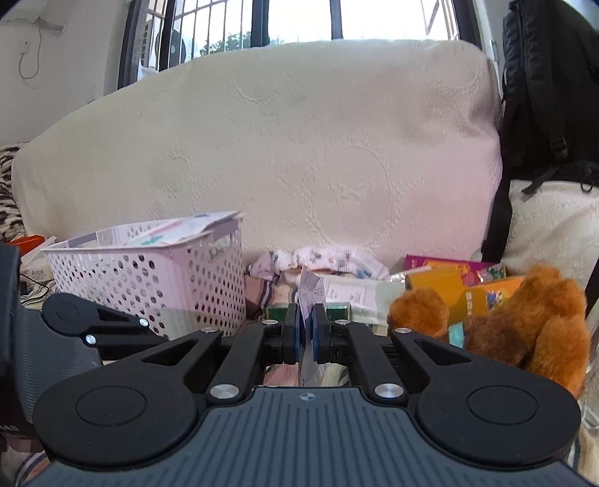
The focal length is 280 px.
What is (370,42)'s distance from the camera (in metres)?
0.401

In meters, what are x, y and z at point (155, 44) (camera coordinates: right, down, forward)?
(-0.891, -1.220, 1.112)

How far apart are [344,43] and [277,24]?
75.5 cm

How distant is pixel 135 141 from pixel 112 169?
11.1 centimetres

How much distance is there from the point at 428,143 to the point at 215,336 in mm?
432

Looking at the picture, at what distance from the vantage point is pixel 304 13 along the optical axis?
33.38 inches

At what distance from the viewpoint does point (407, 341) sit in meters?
0.080

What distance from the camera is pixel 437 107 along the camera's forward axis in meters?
0.383

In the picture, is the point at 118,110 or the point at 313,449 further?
the point at 118,110

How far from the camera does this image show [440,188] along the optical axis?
1.302ft

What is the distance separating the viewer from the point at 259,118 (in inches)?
18.40

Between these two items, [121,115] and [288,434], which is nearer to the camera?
[288,434]

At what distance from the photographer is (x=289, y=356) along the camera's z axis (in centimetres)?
9.3

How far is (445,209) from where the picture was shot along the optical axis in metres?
0.399

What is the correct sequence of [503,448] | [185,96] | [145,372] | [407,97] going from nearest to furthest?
[503,448] → [145,372] → [407,97] → [185,96]

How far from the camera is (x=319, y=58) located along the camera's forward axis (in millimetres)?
424

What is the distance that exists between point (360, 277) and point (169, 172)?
1.472ft

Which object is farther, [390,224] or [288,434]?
[390,224]

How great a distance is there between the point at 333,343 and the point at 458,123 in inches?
18.22

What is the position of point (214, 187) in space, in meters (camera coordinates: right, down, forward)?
(-0.177, -0.123, 0.503)

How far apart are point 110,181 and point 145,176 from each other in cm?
14.8

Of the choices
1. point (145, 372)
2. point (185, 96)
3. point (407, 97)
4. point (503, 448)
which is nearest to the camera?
point (503, 448)

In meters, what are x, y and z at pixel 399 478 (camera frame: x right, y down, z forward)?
(0.015, 0.038, 0.033)
